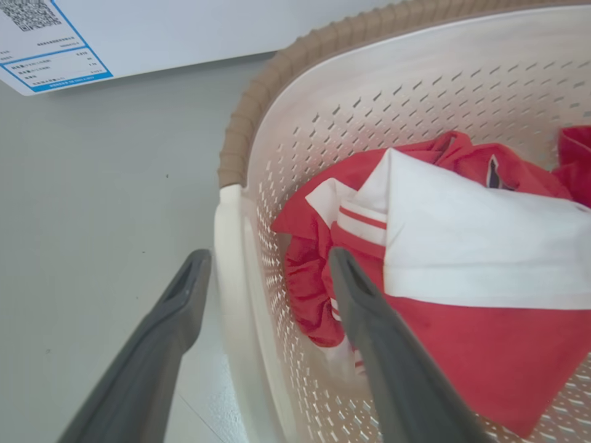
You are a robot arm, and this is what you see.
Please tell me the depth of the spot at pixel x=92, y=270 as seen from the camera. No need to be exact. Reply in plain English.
The spot at pixel x=92, y=270 is at a depth of 9 inches.
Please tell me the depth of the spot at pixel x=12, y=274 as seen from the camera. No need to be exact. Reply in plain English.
The spot at pixel x=12, y=274 is at a depth of 9 inches.
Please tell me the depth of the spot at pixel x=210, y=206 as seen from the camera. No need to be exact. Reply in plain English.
The spot at pixel x=210, y=206 is at a depth of 10 inches.
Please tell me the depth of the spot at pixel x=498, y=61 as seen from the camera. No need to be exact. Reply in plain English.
The spot at pixel x=498, y=61 is at a depth of 6 inches.
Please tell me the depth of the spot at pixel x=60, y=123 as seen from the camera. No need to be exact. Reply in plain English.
The spot at pixel x=60, y=123 is at a depth of 9 inches.
